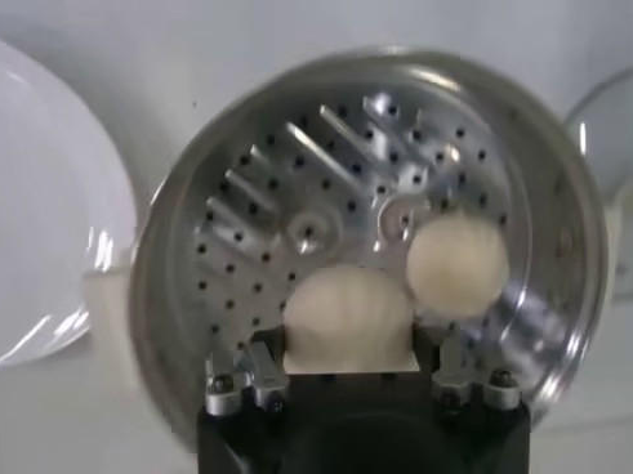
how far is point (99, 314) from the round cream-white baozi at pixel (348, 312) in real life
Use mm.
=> 152 mm
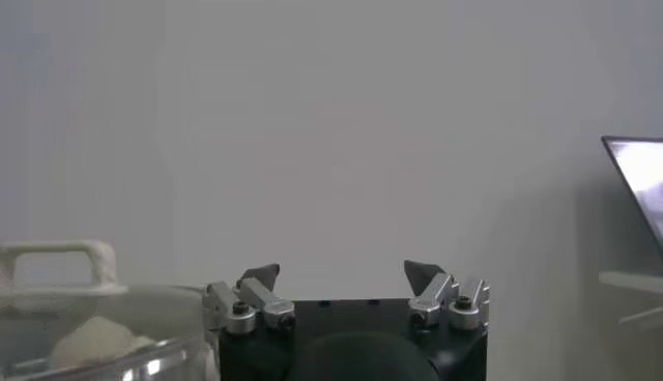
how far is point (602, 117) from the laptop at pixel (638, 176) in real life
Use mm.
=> 158 mm
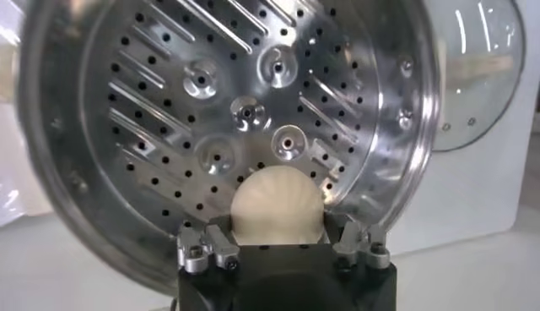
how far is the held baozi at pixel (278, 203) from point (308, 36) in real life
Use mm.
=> 157 mm
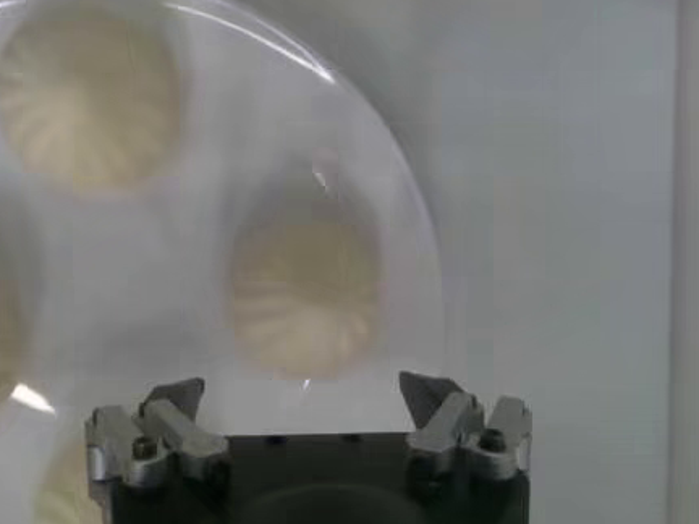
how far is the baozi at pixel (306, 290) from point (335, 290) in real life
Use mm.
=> 16 mm
